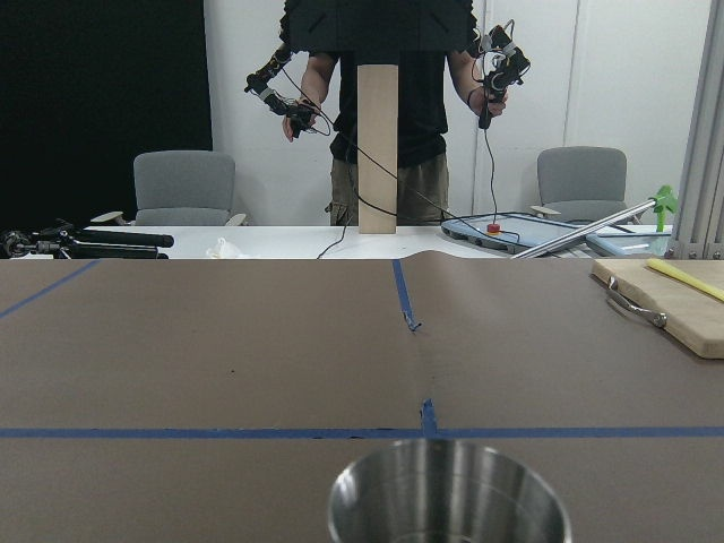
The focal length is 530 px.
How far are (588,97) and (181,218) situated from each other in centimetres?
194.6

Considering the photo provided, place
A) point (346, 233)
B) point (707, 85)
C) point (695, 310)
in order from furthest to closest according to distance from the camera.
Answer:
1. point (346, 233)
2. point (707, 85)
3. point (695, 310)

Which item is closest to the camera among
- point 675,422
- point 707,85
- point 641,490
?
point 641,490

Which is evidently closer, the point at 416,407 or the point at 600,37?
the point at 416,407

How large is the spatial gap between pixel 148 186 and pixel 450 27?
1.570 m

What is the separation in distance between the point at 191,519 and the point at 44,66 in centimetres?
257.1

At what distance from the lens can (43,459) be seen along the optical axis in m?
0.307

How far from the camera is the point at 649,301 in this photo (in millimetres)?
509

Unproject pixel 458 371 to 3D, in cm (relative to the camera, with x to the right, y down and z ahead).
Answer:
(7.5, 7.6, 40.9)

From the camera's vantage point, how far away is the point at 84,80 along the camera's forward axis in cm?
227.4

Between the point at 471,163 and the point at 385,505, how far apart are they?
100.47 inches

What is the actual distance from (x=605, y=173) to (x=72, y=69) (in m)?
2.411

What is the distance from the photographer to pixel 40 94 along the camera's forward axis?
2277 mm

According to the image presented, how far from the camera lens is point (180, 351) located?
0.444 metres

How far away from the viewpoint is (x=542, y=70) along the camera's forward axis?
243.6 cm

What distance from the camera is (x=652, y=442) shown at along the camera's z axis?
32.0cm

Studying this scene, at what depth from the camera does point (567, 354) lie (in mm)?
436

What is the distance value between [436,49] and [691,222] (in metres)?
0.728

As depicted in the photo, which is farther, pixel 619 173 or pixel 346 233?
pixel 619 173

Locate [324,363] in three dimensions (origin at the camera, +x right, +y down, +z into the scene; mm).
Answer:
(-31, 72, 423)

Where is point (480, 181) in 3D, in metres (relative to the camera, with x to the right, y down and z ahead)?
(0.576, -0.456, 2.580)

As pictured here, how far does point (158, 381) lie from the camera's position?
0.396 m

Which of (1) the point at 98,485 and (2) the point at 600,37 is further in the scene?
(2) the point at 600,37
